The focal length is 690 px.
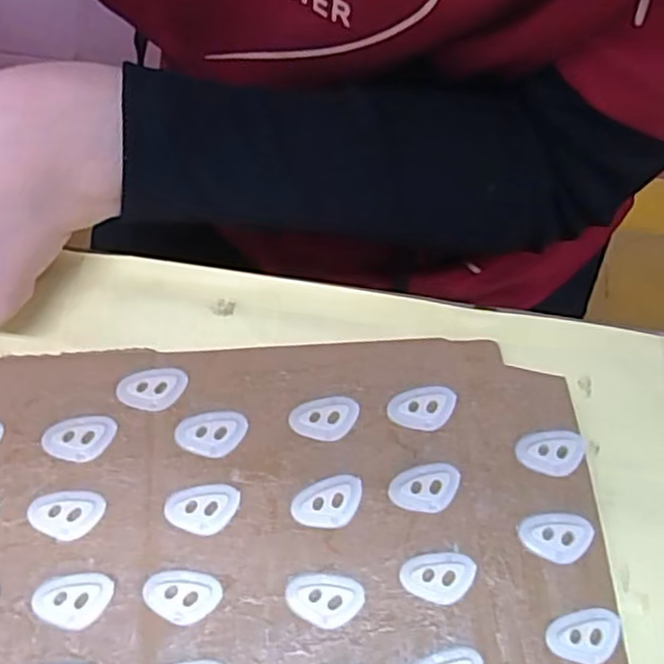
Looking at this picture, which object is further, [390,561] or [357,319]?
[357,319]

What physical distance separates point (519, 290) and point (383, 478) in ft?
0.654

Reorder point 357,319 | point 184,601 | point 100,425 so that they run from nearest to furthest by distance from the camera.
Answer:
point 184,601, point 100,425, point 357,319

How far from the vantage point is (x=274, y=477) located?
0.830 feet

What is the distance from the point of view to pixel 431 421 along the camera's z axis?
0.860 ft

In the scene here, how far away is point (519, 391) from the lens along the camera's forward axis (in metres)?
0.273

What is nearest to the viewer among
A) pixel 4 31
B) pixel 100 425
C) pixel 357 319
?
pixel 100 425

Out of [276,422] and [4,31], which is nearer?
[276,422]

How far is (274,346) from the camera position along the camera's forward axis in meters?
0.275

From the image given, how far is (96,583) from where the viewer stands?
23.5 cm

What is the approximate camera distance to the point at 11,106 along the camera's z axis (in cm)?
22.9

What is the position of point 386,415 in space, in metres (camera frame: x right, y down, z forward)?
(0.021, 0.032, 0.264)

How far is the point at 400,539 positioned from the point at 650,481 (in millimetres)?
99

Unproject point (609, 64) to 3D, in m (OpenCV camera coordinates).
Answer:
(0.101, -0.097, 0.253)

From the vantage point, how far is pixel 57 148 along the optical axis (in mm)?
235

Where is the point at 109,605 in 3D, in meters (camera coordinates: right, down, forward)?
(-0.076, 0.093, 0.234)

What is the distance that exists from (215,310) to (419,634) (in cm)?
14.5

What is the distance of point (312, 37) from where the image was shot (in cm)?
27.4

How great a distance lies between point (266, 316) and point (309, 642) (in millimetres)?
124

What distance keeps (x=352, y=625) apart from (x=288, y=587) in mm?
25

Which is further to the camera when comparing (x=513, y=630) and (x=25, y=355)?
(x=25, y=355)

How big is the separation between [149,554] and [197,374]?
0.069 metres

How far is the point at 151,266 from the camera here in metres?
0.290
